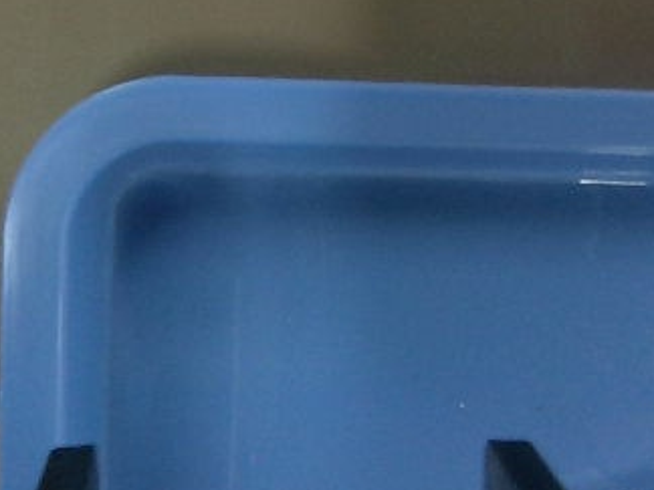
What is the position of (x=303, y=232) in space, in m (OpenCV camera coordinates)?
(-0.006, -0.003, 0.241)

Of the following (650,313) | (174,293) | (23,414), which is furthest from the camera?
(650,313)

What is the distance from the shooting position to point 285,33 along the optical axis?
23.1cm

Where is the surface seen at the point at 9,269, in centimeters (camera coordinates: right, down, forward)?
(-6.8, 0.6, 19.6)

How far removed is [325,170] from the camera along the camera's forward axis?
0.238 meters

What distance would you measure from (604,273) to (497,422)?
0.049m

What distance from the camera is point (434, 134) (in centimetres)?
21.2

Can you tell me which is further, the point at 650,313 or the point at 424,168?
the point at 650,313

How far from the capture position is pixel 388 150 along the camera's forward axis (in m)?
0.214

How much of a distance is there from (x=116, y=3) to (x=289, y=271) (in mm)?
80

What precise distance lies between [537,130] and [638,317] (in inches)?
3.04

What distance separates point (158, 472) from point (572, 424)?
0.371 ft

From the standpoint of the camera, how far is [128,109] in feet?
0.633

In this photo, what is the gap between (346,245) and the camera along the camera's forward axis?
0.801 ft

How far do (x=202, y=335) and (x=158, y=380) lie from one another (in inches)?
0.62

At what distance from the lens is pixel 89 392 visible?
0.229 metres

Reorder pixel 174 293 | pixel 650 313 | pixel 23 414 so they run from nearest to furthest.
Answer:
pixel 23 414 < pixel 174 293 < pixel 650 313

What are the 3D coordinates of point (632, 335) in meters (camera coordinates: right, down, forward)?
(0.082, 0.024, 0.270)

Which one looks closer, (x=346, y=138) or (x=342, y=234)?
(x=346, y=138)

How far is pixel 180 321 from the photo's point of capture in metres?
0.237

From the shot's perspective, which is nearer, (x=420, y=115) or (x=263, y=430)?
(x=420, y=115)

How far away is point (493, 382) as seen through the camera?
0.262 metres

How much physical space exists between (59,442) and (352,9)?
0.125 meters
